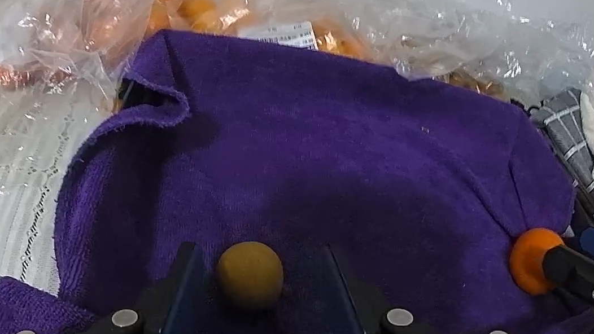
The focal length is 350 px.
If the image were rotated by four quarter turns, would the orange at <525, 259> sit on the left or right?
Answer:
Right.
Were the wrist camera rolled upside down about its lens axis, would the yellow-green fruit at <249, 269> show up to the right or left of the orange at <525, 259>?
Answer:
Right.
